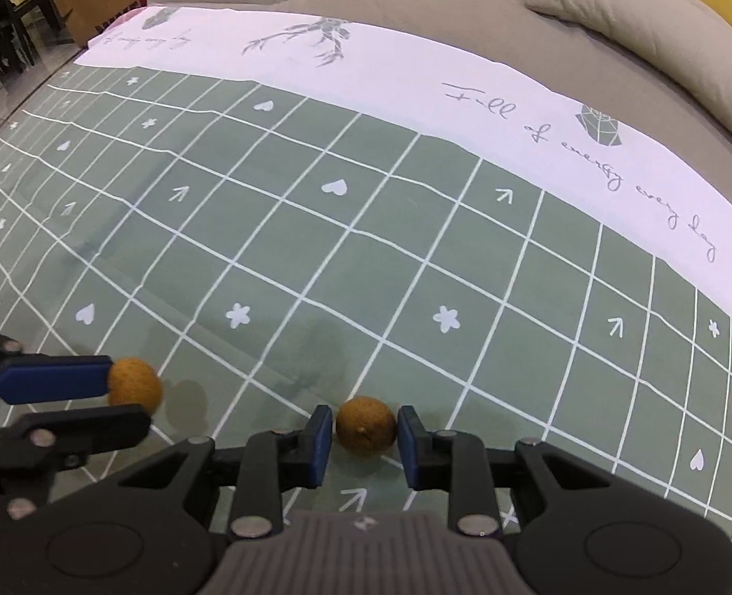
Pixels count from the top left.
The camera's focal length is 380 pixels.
Estimate the distance between the camera and pixel x=492, y=38.
13.1 inches.
Pick the farther one: pixel x=320, y=188 or pixel x=405, y=409.
That would be pixel x=320, y=188.
For pixel x=423, y=94 and pixel x=653, y=323, which is farther from the camera?
Pixel x=423, y=94 lies farther out.
Distance of pixel x=115, y=159 from the lens?
It's about 9.9 inches away.
the depth at pixel x=342, y=131?
Maybe 10.1 inches.
Please compute the straight-line distance between pixel x=423, y=94 and pixel x=405, y=409.
Just about 9.9 inches.
